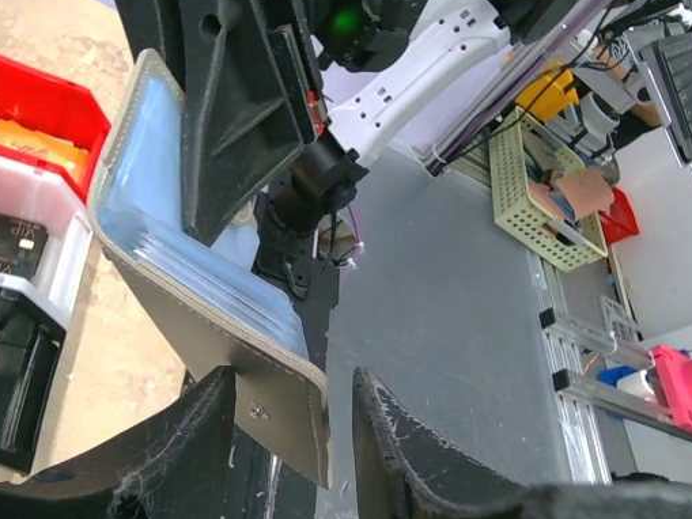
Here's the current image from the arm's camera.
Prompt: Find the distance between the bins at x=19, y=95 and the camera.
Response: 51.4 centimetres.

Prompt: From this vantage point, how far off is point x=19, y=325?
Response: 40.4 centimetres.

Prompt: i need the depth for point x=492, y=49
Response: 52.8 centimetres.

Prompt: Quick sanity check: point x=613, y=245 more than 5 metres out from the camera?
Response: No.

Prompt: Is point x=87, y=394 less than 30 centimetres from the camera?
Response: No.

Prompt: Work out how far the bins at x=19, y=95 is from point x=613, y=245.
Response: 316.9 centimetres.

